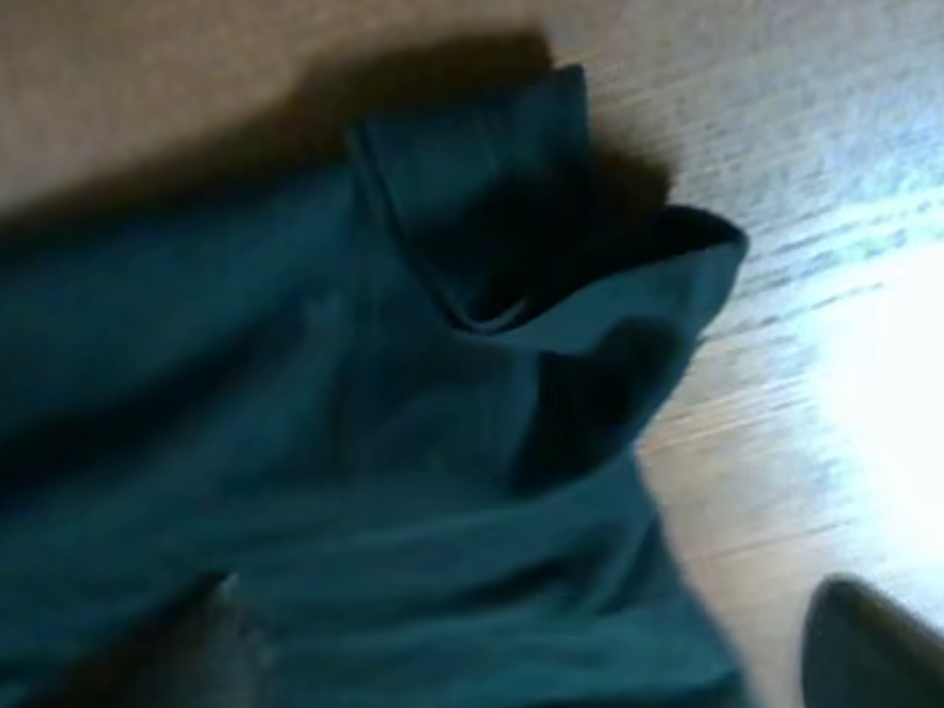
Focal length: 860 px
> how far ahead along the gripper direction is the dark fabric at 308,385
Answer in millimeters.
113 millimetres.
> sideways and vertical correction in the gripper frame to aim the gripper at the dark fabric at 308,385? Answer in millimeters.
55 millimetres to the left, 35 millimetres down.
